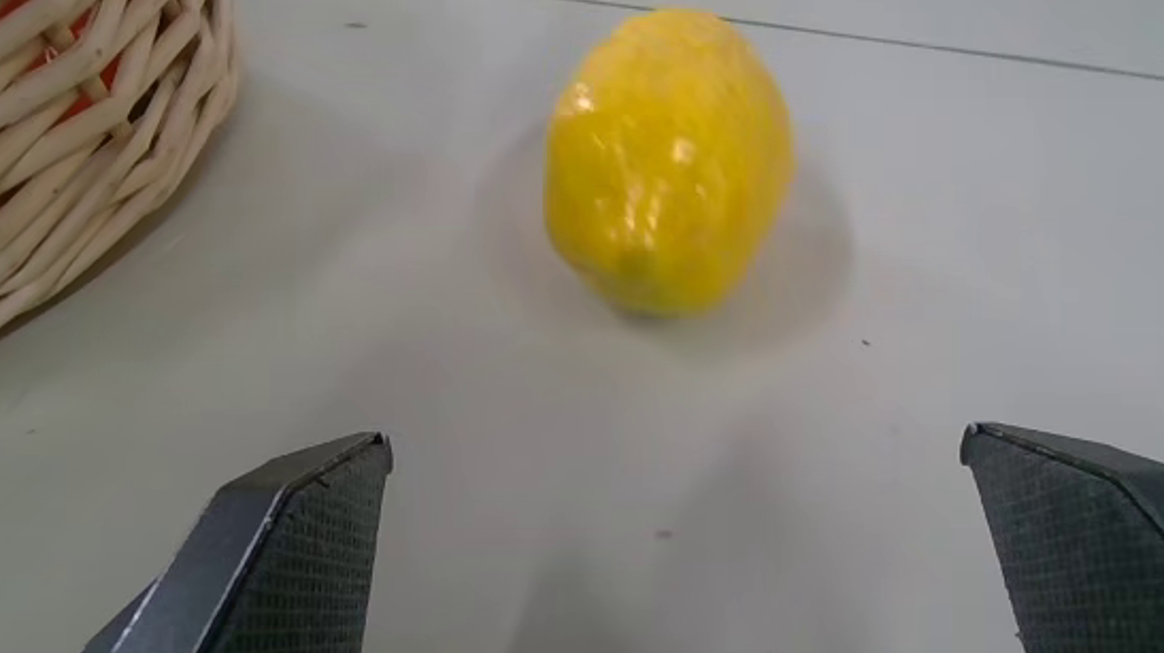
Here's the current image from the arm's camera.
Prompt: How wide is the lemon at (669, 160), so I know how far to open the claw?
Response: About 0.05 meters, judging by the image.

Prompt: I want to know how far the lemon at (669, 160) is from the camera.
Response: Maybe 0.15 meters.

